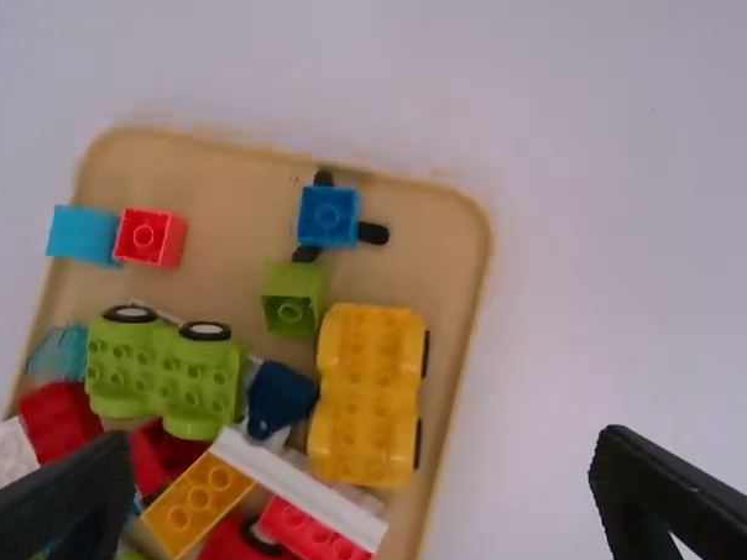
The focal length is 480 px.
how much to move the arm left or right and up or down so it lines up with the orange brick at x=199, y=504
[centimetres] 9.0 centimetres left; 15.5 centimetres down
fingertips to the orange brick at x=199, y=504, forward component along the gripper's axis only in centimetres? ~11.2 centimetres
